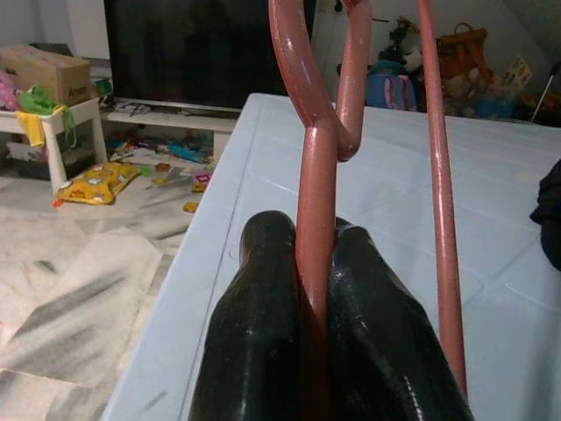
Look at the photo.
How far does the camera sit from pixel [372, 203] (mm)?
Around 351 mm.
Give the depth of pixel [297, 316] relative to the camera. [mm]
Around 62 mm.
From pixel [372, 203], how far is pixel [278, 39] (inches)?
Around 11.1 in.
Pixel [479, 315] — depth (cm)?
Around 22.1 cm.
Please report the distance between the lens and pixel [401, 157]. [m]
Around 0.495 m.
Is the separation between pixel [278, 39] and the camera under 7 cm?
No.
